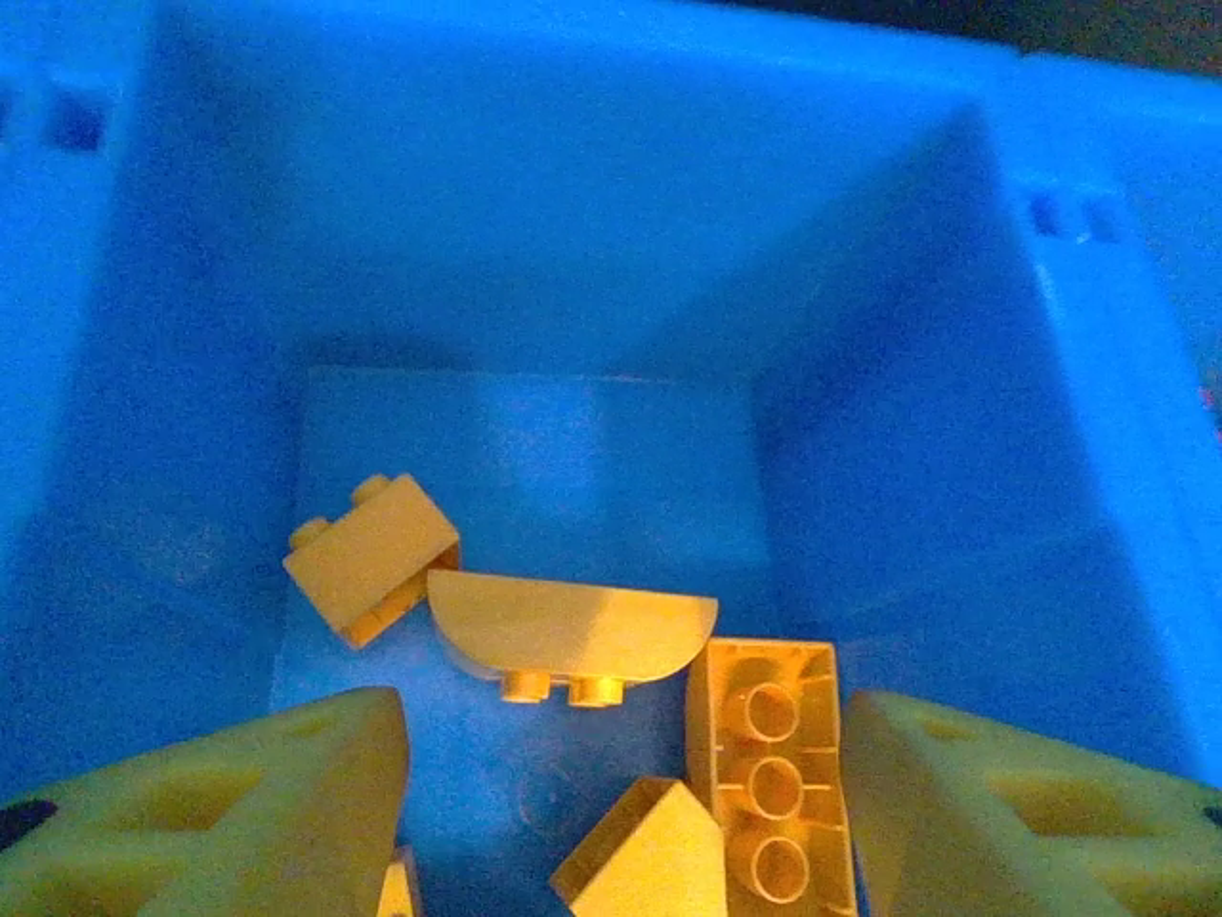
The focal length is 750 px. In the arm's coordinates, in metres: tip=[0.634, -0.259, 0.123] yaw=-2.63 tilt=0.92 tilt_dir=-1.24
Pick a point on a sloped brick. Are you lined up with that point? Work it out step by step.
Sloped brick: pixel (650, 851)
Where the gripper would land if lowered vertically: (531, 759)
Gap right in the image ≈ 0.020 m
Gap up in the image ≈ -0.017 m
Image right, in the arm's axes = (cos(yaw), sin(yaw)) = (cos(-2.63), sin(-2.63)) = (-0.872, -0.490)
Image up, in the arm's axes = (-sin(yaw), cos(yaw)) = (0.490, -0.872)
Move = gap right × image right + gap up × image up = 0.020 × (-0.872, -0.490) + (-0.017) × (0.490, -0.872) = (-0.026, 0.005) m
Target = tip + move = (0.634, -0.259) + (-0.026, 0.005) = (0.608, -0.254) m
Length of the move = √((-0.026)² + 0.005²) = 0.026 m
Lined up (within 0.02 m)? 0.026 ≥ 0.02, so no
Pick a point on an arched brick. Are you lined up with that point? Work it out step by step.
Arched brick: pixel (573, 631)
Where the gripper would land if lowered vertically: (531, 759)
Gap right in the image ≈ 0.005 m
Gap up in the image ≈ 0.025 m
Image right, in the arm's axes = (cos(yaw), sin(yaw)) = (cos(-2.63), sin(-2.63)) = (-0.872, -0.490)
Image up, in the arm's axes = (-sin(yaw), cos(yaw)) = (0.490, -0.872)
Move = gap right × image right + gap up × image up = 0.005 × (-0.872, -0.490) + 0.025 × (0.490, -0.872) = (0.008, -0.024) m
Target = tip + move = (0.634, -0.259) + (0.008, -0.024) = (0.642, -0.283) m
Length of the move = √(0.008² + (-0.024)²) = 0.025 m
Lined up (within 0.02 m)? 0.025 ≥ 0.02, so no
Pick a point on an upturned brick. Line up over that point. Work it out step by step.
Upturned brick: pixel (770, 793)
Where the gripper would land if lowered vertically: (531, 759)
Gap right in the image ≈ 0.051 m
Gap up in the image ≈ -0.007 m
Image right, in the arm's axes = (cos(yaw), sin(yaw)) = (cos(-2.63), sin(-2.63)) = (-0.872, -0.490)
Image up, in the arm's axes = (-sin(yaw), cos(yaw)) = (0.490, -0.872)
Move = gap right × image right + gap up × image up = 0.051 × (-0.872, -0.490) + (-0.007) × (0.490, -0.872) = (-0.048, -0.019) m
Target = tip + move = (0.634, -0.259) + (-0.048, -0.019) = (0.586, -0.278) m
Length of the move = √((-0.048)² + (-0.019)²) = 0.052 m
Lined up to begin with (within 0.02 m)? 0.052 ≥ 0.02, so no
